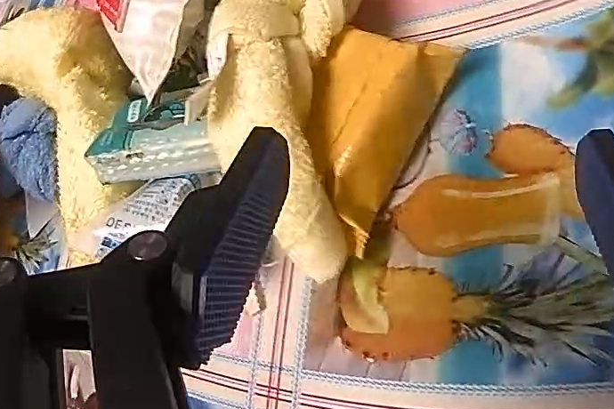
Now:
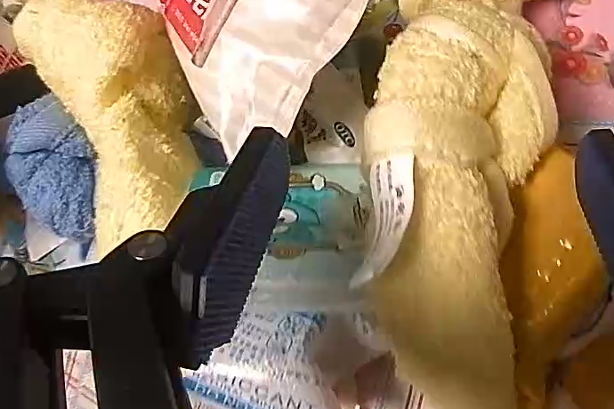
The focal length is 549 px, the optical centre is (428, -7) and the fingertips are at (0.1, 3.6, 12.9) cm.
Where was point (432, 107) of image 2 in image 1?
[242, 3]
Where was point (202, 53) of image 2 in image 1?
[120, 21]
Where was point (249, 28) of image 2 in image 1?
out of view
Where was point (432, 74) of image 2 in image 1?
out of view
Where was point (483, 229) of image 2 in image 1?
[275, 75]
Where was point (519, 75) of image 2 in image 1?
out of view
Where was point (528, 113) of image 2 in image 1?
out of view
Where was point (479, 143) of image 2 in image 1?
[280, 24]
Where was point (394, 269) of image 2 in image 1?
[218, 117]
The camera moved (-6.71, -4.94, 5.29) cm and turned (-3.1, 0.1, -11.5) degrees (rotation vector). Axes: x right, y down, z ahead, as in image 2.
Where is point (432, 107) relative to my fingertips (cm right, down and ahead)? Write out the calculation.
Match in image 1: (242, 3)
Lens distortion: small
With the camera's turn undone = (242, 3) rotated by (3.1, -0.1, 11.5) degrees = (245, -64)
Disparity in x = 245 - 432 = -187 px
Pixels from centre = 245 - 428 = -183 px
Depth = (focal length · move right - pixels from centre · move ahead) / disparity = (549 · (-6.71) - (-183) · 5.29) / (-187) = (-3683.79 - (-968.07)) / (-187) = -2715.72 / (-187) = 14.5 cm
Right of the camera = (x - centre x) · depth / focal length = (432 - 428) · 14.5 / 549 = 0.1 cm
Down from the camera = (y - centre y) · depth / focal length = (107 - (-7)) · 14.5 / 549 = 3.0 cm
From the fingertips = (right, down, depth) - fingertips = (0.1, 3.0, 14.5) - (0.1, 3.6, 12.9) = (0.0, -0.6, 1.6) cm
Would the fingertips close on that exact spot? no
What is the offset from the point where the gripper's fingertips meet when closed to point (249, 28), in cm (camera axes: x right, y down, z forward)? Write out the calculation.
Match in image 1: out of view, so can't triangulate
Depth by eye ≈ 17.2 cm
Right of the camera ≈ -5.8 cm
Down from the camera ≈ 1.1 cm
From the fingertips = (right, down, depth) - fingertips = (-5.8, 1.1, 17.2) - (0.1, 3.6, 12.9) = (-5.9, -2.5, 4.3) cm
Would the fingertips close on that exact spot? no
